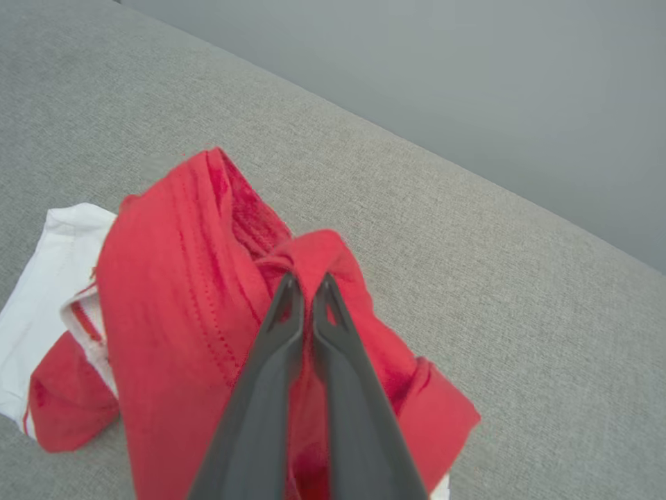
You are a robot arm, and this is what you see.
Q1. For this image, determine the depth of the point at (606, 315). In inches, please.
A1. 11.1

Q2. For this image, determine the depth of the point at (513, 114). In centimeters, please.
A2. 43.8

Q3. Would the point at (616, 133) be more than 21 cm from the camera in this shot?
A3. yes

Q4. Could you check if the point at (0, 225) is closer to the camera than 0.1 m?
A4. no

